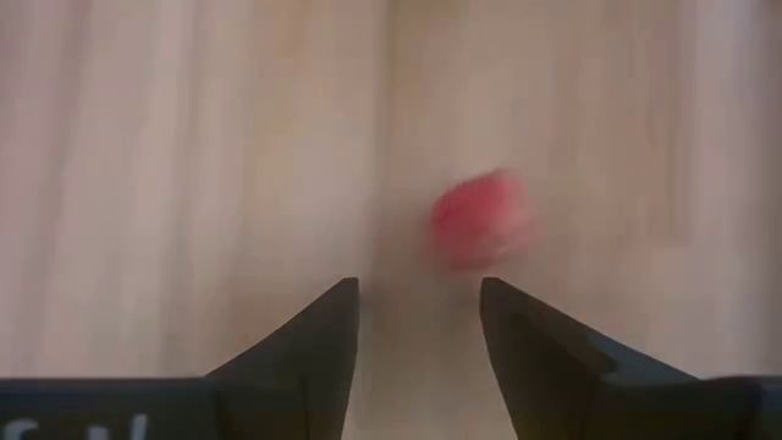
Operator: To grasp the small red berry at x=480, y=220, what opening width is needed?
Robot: Around 1.3 inches.
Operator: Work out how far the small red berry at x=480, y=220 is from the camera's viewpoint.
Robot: Around 4.7 inches.
